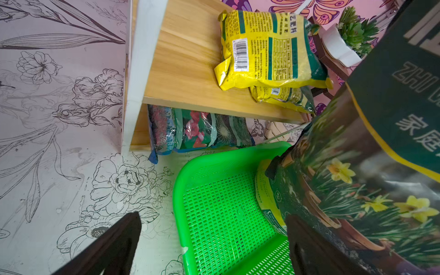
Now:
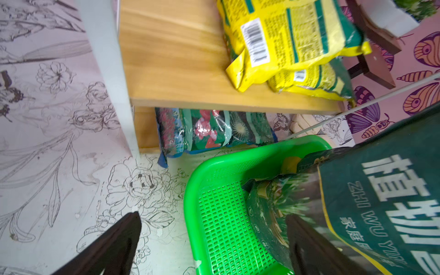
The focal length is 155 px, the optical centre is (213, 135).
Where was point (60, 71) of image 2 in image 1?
[44, 62]
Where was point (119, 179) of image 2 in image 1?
[104, 175]
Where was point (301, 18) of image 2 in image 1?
[280, 48]
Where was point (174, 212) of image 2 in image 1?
[159, 208]
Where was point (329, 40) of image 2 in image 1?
[298, 69]
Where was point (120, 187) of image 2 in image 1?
[105, 183]
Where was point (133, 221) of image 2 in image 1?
on the gripper
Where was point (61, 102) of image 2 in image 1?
[44, 94]
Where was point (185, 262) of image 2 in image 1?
[168, 255]
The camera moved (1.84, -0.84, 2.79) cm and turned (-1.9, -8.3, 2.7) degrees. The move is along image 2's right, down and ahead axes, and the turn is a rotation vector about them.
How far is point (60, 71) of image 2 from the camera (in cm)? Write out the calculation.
In image 1: (44, 62)
Lens distortion: small
Without the rotation = (44, 62) rotated by (1.9, 8.3, -2.7) degrees = (82, 72)
Disparity in x = 82 - 60 = 22 px
Pixels from centre = 82 - 213 = -131 px
Depth = (focal length * move right - pixels from centre * move ahead) / disparity = (155 * 1.84 - (-131) * 2.79) / 22 = (285.2 - (-365.49)) / 22 = 650.69 / 22 = 29.6 cm
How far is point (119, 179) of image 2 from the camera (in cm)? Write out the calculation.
In image 1: (104, 175)
Lens distortion: small
Without the rotation = (104, 175) rotated by (1.9, 8.3, -2.7) degrees = (137, 171)
Disparity in x = 137 - 119 = 18 px
Pixels from centre = 137 - 213 = -76 px
Depth = (focal length * move right - pixels from centre * move ahead) / disparity = (155 * 1.84 - (-76) * 2.79) / 18 = (285.2 - (-212.04)) / 18 = 497.24 / 18 = 27.6 cm
